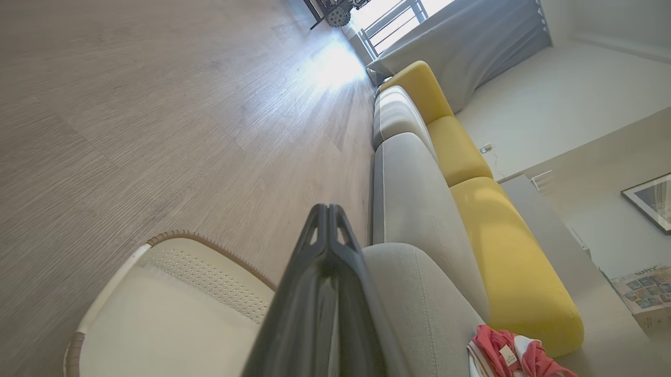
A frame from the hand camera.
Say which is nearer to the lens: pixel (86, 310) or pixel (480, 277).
Pixel (86, 310)

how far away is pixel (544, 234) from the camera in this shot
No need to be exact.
Approximately 1.5m

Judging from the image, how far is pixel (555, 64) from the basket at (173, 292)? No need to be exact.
Approximately 3.9m

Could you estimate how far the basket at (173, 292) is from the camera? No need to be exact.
Approximately 0.4m

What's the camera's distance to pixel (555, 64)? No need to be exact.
Approximately 2.8m

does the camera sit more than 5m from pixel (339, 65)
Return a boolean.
False

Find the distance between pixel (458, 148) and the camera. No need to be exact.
Approximately 2.2m

